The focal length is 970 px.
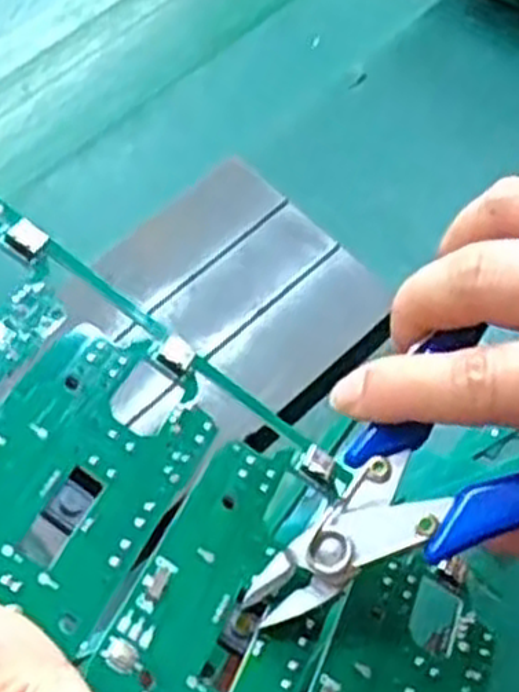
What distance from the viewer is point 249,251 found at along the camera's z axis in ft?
1.217

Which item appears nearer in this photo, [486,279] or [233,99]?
[486,279]

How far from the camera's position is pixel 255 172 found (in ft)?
1.275

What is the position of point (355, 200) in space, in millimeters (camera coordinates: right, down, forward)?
(39, -59, 385)

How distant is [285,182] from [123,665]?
0.224m

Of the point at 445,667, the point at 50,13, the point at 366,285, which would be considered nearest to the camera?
the point at 445,667

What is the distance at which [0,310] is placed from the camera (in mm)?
239

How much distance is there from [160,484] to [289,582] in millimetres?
39

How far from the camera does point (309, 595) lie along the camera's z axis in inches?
9.20

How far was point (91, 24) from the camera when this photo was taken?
18.23 inches

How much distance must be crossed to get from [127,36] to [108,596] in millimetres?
311

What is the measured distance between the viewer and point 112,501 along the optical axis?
0.751ft

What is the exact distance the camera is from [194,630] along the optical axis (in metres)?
0.223

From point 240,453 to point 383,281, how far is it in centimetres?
12.7

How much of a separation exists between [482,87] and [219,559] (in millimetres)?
260

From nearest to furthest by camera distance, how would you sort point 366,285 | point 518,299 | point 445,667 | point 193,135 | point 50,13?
point 518,299
point 445,667
point 366,285
point 193,135
point 50,13

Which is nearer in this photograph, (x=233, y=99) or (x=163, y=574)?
(x=163, y=574)

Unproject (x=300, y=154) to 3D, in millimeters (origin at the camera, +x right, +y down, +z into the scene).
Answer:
(17, -79, 395)

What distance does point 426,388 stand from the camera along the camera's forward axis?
0.226m

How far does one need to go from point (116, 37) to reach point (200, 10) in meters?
0.041

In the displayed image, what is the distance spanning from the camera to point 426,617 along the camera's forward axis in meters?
0.273

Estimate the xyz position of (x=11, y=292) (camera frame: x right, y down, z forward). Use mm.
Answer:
(-60, -13, 242)

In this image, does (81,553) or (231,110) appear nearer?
(81,553)
